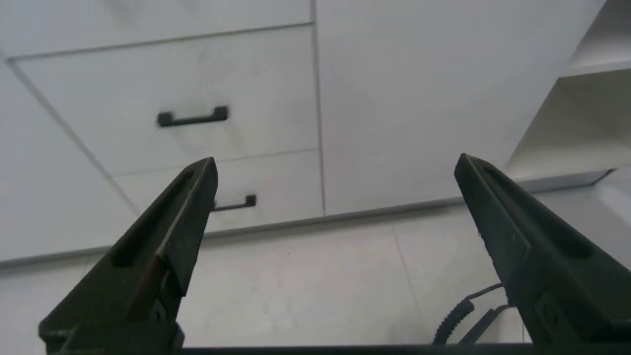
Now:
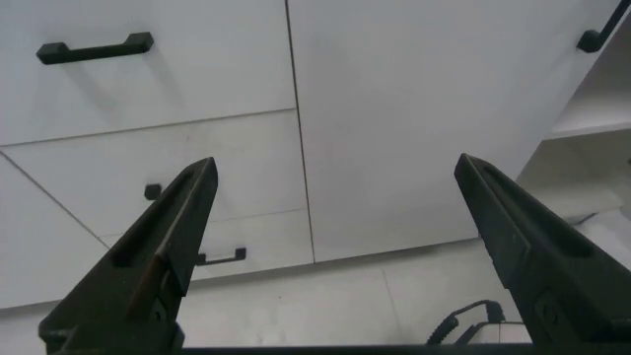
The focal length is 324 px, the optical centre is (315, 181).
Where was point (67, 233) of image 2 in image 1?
[78, 170]
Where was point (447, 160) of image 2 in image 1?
[463, 95]
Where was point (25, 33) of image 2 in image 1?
out of view
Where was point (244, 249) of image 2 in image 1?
[254, 197]
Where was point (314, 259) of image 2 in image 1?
[324, 212]
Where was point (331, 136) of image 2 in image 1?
[346, 60]
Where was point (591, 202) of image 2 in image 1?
[607, 160]
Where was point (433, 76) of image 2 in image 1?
out of view
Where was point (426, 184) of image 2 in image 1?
[440, 125]
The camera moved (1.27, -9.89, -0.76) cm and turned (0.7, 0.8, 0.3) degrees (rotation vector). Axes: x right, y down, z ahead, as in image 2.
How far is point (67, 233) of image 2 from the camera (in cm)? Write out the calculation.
Match in image 1: (78, 170)
Lens distortion: small
Corrected for the turn = (78, 170) rotated by (-0.7, -0.8, -0.3) degrees = (71, 175)
Disparity in y = 175 - 233 = -58 px
Pixels from centre = 175 - 181 = -6 px
Depth = (focal length * move down - pixels from centre * move ahead) / disparity = (324 * (-9.89) - (-6) * (-0.76)) / (-58) = (-3204.36 - 4.56) / (-58) = -3208.92 / (-58) = 55.3 cm
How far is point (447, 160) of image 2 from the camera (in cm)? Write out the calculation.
Match in image 1: (463, 95)
Lens distortion: small
Corrected for the turn = (463, 95) rotated by (-0.7, -0.8, -0.3) degrees = (457, 99)
Disparity in y = 99 - 160 = -61 px
Pixels from centre = 99 - 181 = -82 px
Depth = (focal length * move down - pixels from centre * move ahead) / disparity = (324 * (-9.89) - (-82) * (-0.76)) / (-61) = (-3204.36 - 62.32) / (-61) = -3266.68 / (-61) = 53.6 cm
